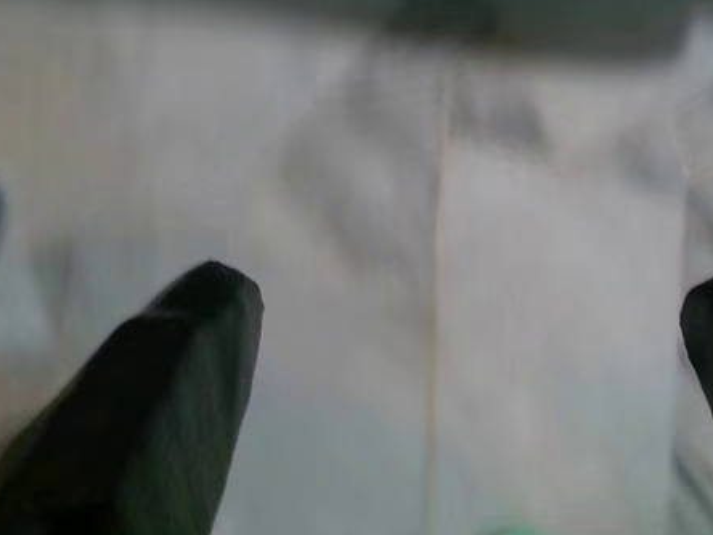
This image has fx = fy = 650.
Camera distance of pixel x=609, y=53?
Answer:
About 70.0 cm.
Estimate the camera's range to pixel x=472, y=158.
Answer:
About 67.4 cm.
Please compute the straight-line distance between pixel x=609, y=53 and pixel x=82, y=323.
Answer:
About 61.6 cm.
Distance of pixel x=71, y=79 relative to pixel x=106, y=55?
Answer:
About 3.8 cm.
